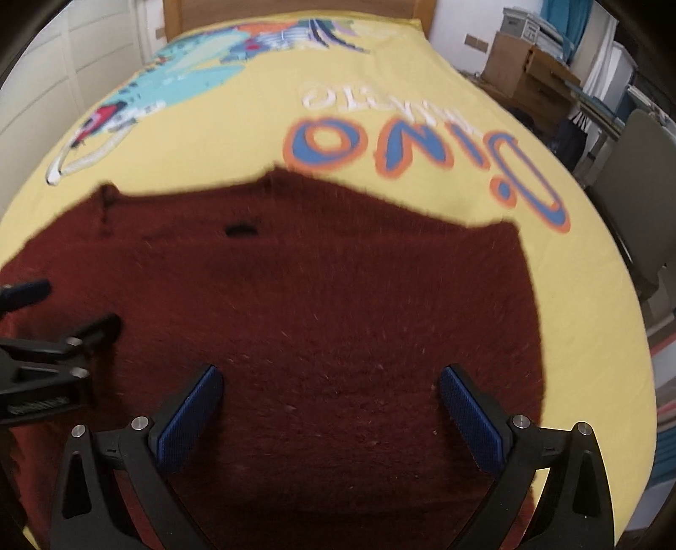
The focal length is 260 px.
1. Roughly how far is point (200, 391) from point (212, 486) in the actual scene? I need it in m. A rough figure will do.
about 0.05 metres
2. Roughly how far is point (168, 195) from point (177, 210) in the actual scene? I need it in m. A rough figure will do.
about 0.03 metres
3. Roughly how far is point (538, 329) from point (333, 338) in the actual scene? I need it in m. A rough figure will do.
about 0.12 metres
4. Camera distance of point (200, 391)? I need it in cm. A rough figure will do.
about 9 centimetres
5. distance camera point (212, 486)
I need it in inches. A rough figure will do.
about 3 inches
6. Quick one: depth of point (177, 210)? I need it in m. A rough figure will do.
about 0.16 metres
